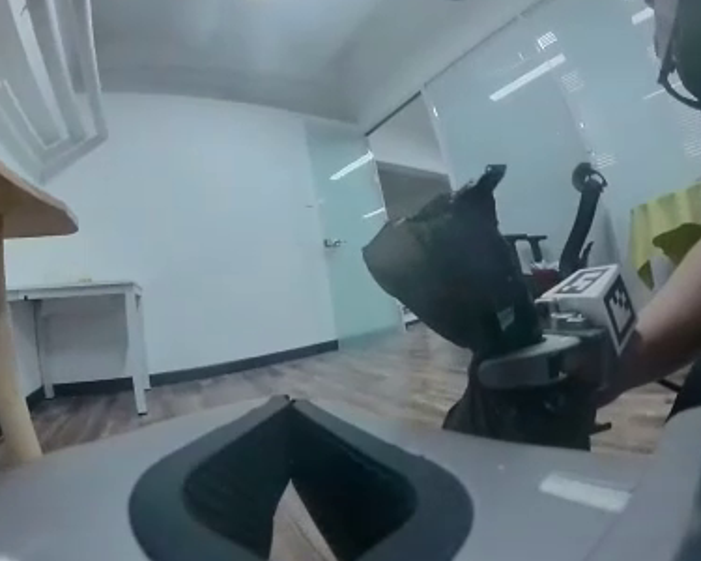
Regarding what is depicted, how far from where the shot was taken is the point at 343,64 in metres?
2.988

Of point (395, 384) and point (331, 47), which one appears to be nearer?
point (395, 384)

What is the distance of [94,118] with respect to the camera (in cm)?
137.0

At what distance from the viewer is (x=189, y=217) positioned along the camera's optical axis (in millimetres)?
2004

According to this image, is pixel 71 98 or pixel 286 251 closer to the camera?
pixel 71 98

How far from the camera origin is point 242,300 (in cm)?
220.9

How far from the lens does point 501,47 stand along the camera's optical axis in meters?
1.797

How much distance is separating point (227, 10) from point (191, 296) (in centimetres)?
276.5

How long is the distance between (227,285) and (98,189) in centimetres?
133.3

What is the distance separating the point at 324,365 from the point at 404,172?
2976 millimetres

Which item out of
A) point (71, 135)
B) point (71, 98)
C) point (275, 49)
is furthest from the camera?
point (275, 49)

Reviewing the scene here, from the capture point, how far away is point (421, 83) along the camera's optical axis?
243.8 cm

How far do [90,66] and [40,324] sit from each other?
182.2 centimetres

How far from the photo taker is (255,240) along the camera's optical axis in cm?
232.5

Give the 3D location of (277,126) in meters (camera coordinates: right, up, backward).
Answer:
(-0.700, 1.602, -2.591)

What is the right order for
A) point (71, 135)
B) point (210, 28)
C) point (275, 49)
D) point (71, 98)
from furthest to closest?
point (275, 49), point (210, 28), point (71, 135), point (71, 98)

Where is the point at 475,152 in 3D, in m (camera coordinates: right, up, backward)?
(1.093, 1.052, -2.241)

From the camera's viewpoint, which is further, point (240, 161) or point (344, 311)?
point (344, 311)

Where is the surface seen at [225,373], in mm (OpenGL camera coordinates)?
(-978, -767, -2062)

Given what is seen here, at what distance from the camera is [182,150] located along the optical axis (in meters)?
2.002

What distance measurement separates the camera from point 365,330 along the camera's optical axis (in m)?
2.894

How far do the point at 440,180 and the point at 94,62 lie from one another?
14.556ft

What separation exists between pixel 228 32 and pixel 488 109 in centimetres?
260.4
